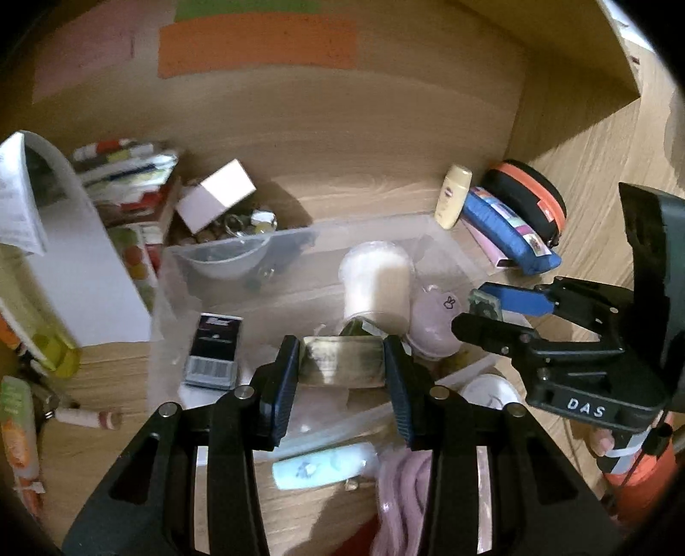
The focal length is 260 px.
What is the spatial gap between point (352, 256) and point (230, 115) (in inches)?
7.66

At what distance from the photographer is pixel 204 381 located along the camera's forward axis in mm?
109

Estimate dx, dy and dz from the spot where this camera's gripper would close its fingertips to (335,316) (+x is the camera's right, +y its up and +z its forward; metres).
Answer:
(-0.006, -0.002, 0.120)

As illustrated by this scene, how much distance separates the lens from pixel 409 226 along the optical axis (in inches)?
10.11

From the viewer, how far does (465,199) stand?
34.7 cm

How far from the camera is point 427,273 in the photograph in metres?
0.281

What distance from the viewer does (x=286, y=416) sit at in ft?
0.260

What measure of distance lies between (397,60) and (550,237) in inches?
12.64

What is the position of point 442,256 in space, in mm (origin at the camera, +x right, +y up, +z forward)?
(101, 21, 253)

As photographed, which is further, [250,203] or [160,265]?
[250,203]

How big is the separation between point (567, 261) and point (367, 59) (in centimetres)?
41.5

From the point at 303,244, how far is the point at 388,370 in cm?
14.8

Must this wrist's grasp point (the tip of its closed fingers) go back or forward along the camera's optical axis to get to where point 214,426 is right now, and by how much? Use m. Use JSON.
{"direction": "back", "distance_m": 0.072}

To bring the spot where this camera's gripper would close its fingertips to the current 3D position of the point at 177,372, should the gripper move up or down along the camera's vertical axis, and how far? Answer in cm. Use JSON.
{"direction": "down", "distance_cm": 2.5}

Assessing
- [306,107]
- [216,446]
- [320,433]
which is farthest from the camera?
[306,107]

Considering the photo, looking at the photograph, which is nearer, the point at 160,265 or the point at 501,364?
the point at 160,265

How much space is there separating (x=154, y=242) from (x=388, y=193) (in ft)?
1.003

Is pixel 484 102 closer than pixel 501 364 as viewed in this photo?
No

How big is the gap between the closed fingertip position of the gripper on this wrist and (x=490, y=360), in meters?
0.098

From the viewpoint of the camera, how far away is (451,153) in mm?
352

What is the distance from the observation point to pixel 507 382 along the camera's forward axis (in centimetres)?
17.6

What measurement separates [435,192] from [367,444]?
1.230ft

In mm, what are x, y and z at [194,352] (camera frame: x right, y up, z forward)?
(-77, -39, 118)

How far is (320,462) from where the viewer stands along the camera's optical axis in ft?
0.464

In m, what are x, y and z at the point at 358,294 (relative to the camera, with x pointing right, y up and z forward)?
(0.013, -0.013, 0.203)

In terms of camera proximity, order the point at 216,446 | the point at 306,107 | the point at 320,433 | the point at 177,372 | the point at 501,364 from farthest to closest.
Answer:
the point at 306,107
the point at 501,364
the point at 177,372
the point at 320,433
the point at 216,446

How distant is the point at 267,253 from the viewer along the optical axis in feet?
0.729
